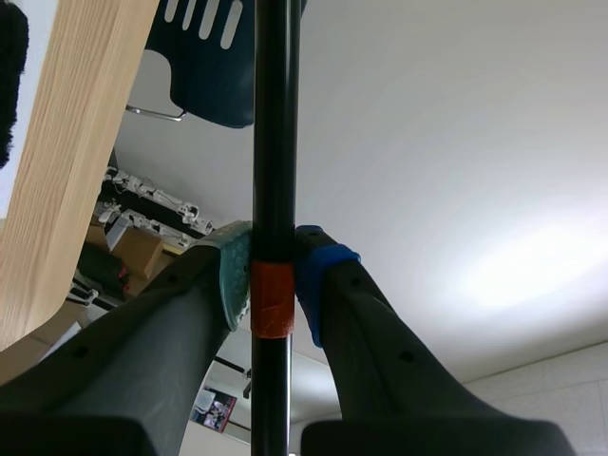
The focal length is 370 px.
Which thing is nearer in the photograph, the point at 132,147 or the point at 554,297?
the point at 554,297

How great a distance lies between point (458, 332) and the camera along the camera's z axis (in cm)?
193.8

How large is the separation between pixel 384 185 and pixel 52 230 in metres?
1.128

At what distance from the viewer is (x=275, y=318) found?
115mm

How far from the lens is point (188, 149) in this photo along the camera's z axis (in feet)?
5.133

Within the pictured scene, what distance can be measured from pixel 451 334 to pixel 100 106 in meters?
1.980

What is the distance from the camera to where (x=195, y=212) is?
163.5 centimetres

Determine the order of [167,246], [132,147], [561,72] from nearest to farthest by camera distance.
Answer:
[561,72]
[132,147]
[167,246]

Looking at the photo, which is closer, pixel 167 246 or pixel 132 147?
pixel 132 147

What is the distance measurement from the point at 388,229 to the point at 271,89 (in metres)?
1.480

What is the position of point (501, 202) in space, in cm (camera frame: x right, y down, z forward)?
(65.9, -8.0, 127.4)

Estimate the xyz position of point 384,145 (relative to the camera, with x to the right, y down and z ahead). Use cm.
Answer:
(25.1, -27.2, 126.1)

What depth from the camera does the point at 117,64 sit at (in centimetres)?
42.1

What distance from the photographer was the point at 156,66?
4.241ft

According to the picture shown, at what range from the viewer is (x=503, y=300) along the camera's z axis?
1.637 m

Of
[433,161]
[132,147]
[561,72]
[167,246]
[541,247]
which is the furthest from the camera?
[167,246]

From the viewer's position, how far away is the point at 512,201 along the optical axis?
1.256 meters

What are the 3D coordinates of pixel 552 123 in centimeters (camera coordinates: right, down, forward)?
(68.0, -28.9, 103.0)

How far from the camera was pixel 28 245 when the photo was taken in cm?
40.5

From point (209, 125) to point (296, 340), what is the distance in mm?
1491

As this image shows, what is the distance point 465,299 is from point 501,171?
746 millimetres

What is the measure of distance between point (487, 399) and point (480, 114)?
5.747 ft

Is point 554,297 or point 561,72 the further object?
point 554,297
